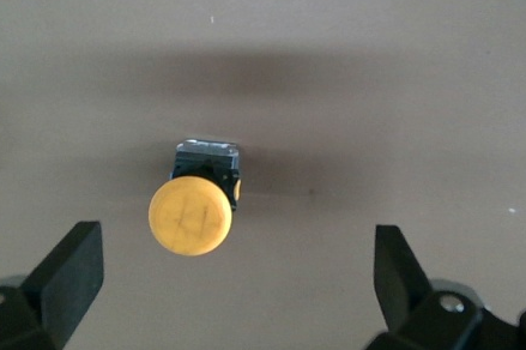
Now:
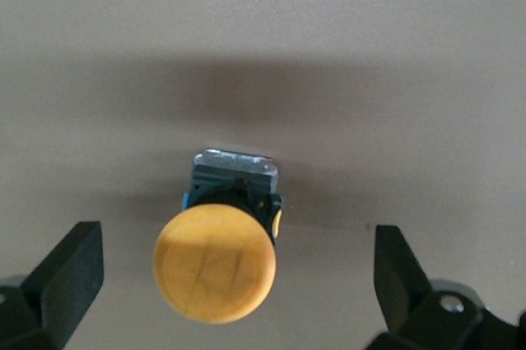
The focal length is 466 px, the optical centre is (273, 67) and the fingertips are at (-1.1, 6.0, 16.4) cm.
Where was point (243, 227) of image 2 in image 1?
[208, 190]
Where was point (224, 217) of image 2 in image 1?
[195, 184]
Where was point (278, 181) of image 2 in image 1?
[239, 160]
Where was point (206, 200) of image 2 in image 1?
[184, 174]
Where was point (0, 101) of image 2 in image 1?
[29, 109]
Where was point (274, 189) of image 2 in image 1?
[235, 166]
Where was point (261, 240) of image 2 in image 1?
[220, 197]
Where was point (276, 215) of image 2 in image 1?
[236, 184]
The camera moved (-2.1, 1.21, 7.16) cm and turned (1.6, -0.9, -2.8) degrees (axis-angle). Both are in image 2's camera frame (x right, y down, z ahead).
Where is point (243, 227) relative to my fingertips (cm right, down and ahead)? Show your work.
In image 1: (208, 190)
Lens distortion: small
Corrected for the turn = (208, 190) rotated by (-1.6, 0.9, 2.8) degrees = (209, 201)
Disparity in x = 209 - 243 = -34 px
Pixels from centre = 209 - 273 = -64 px
Depth = (focal length × move right - pixels from centre × move ahead) / disparity = (466 × (-2.1) - (-64) × 7.16) / (-34) = (-978.6 - (-458.24)) / (-34) = -520.36 / (-34) = 15.3 cm
Right of the camera = (x - centre x) × depth / focal length = (243 - 273) × 15.3 / 466 = -1.0 cm
Down from the camera = (y - centre y) × depth / focal length = (227 - 67) × 15.3 / 466 = 5.3 cm
From the fingertips = (right, down, depth) - fingertips = (-1.0, 5.3, 15.3) - (-1.1, 6.0, 16.4) = (0.1, -0.7, -1.1) cm
If I closed now, would that point be between the fingertips? yes
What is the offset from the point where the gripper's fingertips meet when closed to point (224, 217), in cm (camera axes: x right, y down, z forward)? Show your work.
In image 1: (195, 184)
Lens distortion: small
Corrected for the turn = (195, 184) rotated by (-1.6, 0.9, 2.8) degrees = (196, 194)
Disparity in x = 196 - 224 = -28 px
Pixels from centre = 196 - 273 = -77 px
Depth = (focal length × move right - pixels from centre × move ahead) / disparity = (466 × (-2.1) - (-77) × 7.16) / (-28) = (-978.6 - (-551.32)) / (-28) = -427.28 / (-28) = 15.3 cm
Right of the camera = (x - centre x) × depth / focal length = (224 - 273) × 15.3 / 466 = -1.6 cm
Down from the camera = (y - centre y) × depth / focal length = (217 - 67) × 15.3 / 466 = 4.9 cm
From the fingertips = (right, down, depth) - fingertips = (-1.6, 4.9, 15.3) - (-1.1, 6.0, 16.4) = (-0.5, -1.1, -1.1) cm
If I closed now, would that point be between the fingertips? maybe
